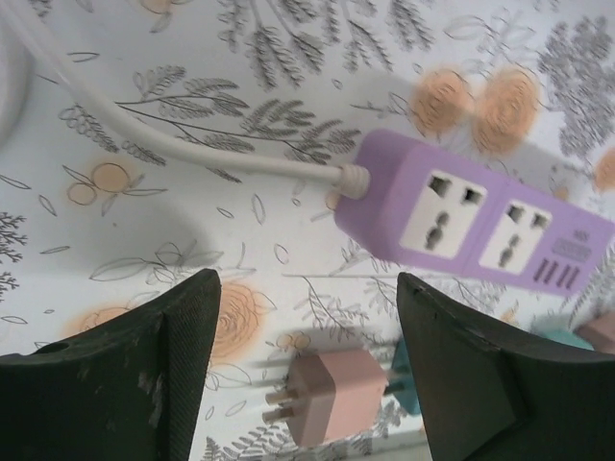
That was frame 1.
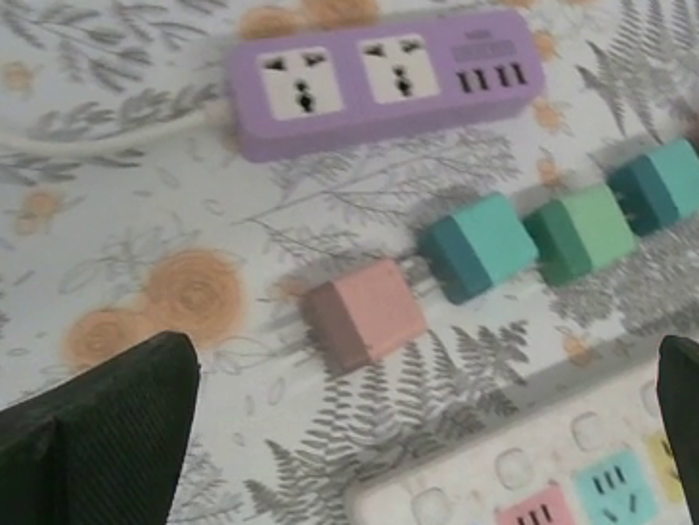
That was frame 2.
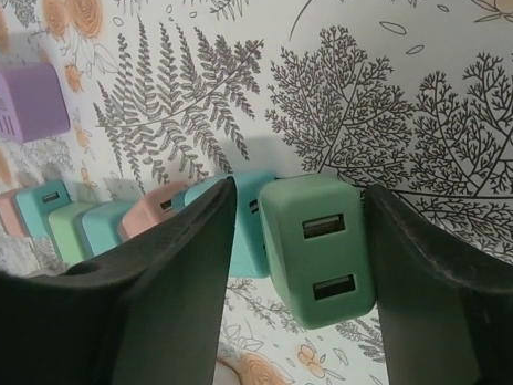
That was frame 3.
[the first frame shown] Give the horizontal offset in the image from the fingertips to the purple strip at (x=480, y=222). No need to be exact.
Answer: right: 8 cm
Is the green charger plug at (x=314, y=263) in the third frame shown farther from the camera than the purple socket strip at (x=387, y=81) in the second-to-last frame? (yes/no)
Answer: no
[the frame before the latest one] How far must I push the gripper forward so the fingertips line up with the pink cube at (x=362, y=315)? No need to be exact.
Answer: about 11 cm
